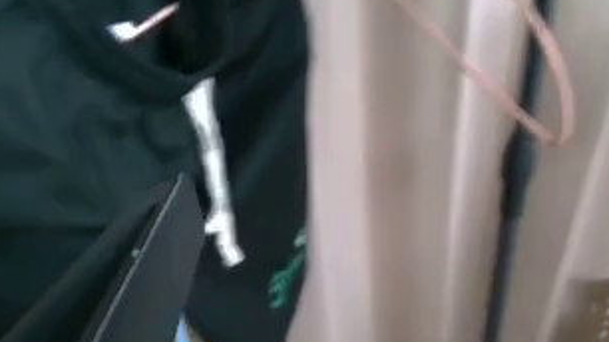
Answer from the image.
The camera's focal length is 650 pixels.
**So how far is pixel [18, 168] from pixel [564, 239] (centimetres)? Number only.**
87.5

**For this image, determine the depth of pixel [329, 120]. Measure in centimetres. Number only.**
81.3

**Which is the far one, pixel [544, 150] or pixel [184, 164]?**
pixel [544, 150]

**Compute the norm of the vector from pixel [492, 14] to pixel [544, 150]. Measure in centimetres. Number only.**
27.4

